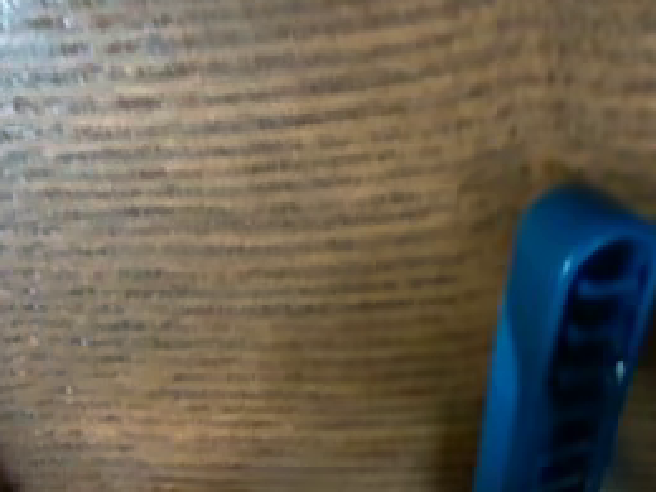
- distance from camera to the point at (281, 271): 3.2 inches.
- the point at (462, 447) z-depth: 3.4 inches.
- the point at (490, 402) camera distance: 3.0 inches.
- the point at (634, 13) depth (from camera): 2.5 inches.
